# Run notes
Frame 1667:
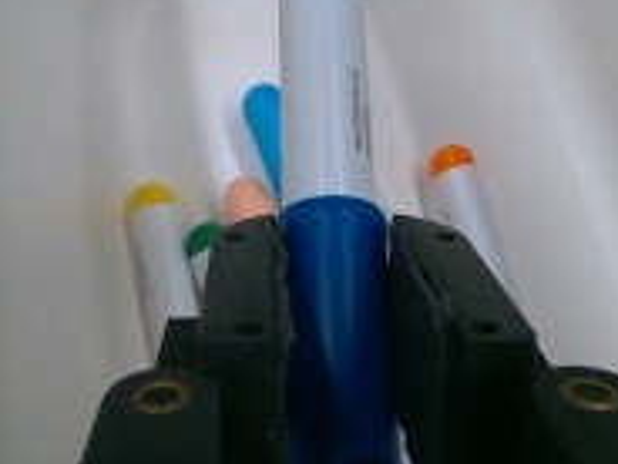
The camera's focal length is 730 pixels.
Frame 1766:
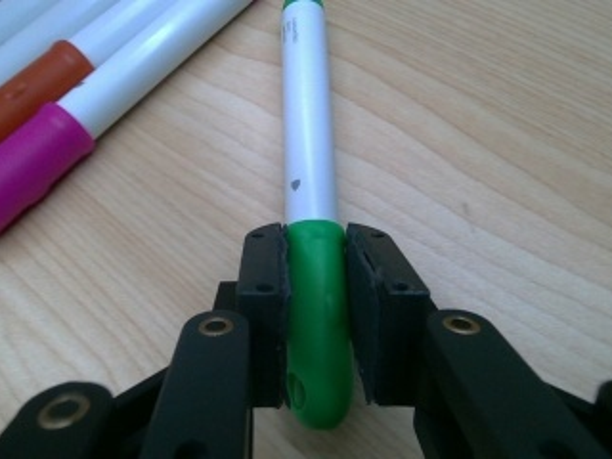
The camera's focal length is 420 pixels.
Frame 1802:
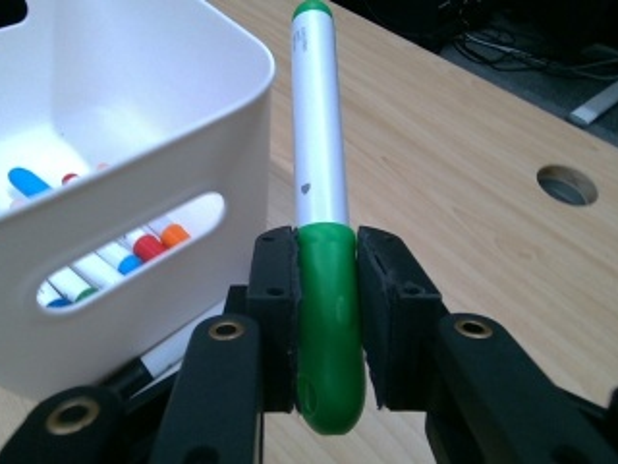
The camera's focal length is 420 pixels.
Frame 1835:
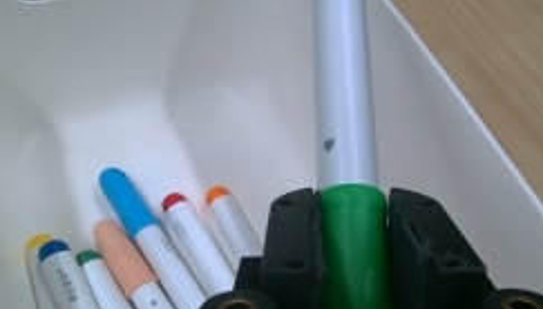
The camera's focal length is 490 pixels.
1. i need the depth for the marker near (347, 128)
103 mm, roughly.
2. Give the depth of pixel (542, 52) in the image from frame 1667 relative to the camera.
The depth is 263 mm.
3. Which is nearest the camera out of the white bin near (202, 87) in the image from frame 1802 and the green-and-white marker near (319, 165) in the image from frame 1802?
Should be the green-and-white marker.
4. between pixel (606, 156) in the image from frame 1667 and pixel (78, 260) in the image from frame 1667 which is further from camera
That would be pixel (606, 156) in the image from frame 1667.
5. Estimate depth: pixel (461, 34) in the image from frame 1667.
Roughly 267 mm.
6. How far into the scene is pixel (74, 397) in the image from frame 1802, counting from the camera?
Estimated at 57 mm.
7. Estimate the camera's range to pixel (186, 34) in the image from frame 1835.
307 mm.
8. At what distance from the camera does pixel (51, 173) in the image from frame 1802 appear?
323 mm, roughly.
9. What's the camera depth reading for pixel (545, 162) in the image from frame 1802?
Roughly 381 mm from the viewpoint.
